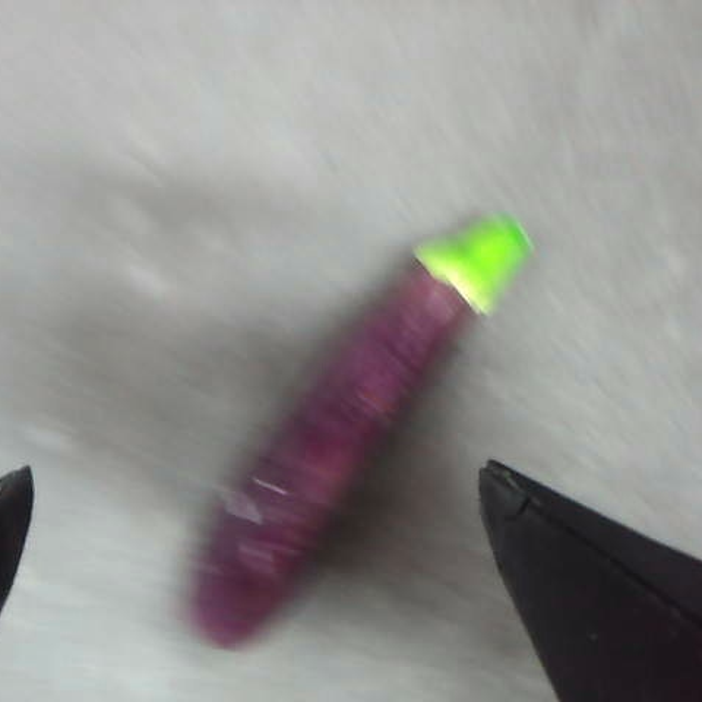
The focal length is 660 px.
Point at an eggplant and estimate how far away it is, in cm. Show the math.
Position in the image: (342, 424)
Endpoints: (199, 627), (487, 220)
Size in the image = sqrt((487 - 199)^2 + (627 - 220)^2) = 499 px
Physical size ≈ 18.1 cm
Depth = focal length * physical size / size in the image = 660 * 18.1 / 499 = 23.9 cm
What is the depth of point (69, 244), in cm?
32.3
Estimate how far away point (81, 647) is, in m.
0.310
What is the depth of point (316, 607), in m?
0.261
